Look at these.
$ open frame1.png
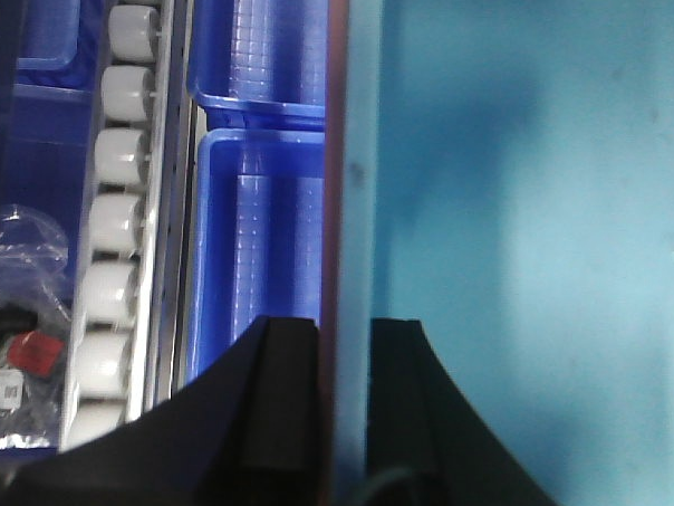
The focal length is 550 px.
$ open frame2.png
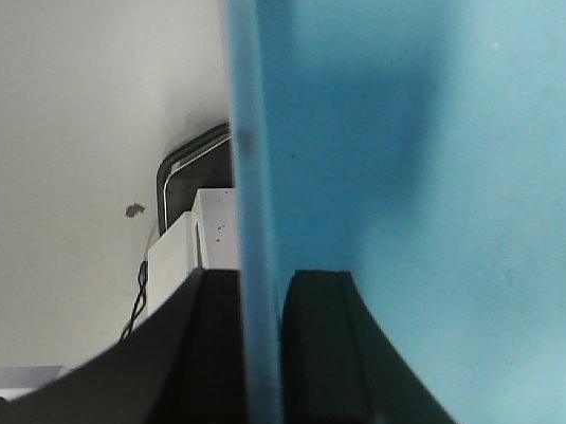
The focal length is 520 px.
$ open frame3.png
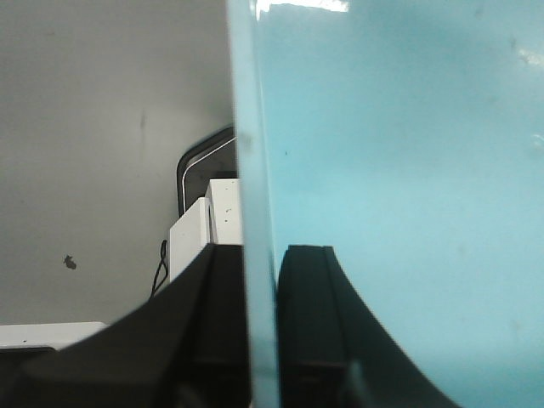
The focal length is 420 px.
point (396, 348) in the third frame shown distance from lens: 0.076 m
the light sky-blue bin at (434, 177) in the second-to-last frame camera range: 0.172 m
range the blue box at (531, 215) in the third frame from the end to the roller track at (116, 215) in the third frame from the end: 0.219 m
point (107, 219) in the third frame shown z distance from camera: 1.033 m
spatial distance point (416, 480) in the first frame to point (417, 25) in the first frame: 0.172 m
